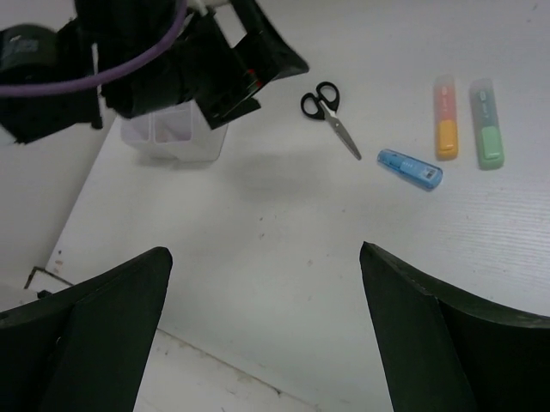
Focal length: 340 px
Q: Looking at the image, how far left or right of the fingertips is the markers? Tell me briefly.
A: 17 centimetres right, approximately.
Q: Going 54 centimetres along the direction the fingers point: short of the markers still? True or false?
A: False.
